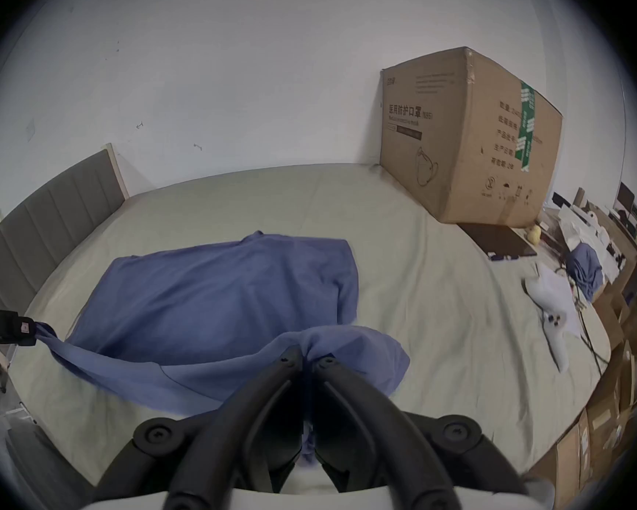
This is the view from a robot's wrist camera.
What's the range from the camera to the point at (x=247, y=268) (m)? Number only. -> 0.376
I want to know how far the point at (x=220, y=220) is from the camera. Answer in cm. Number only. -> 54.1
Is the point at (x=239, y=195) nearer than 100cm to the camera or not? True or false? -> true
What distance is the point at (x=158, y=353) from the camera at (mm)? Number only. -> 237
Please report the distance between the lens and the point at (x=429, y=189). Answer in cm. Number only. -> 58.5
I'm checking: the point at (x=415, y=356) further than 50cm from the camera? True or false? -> false
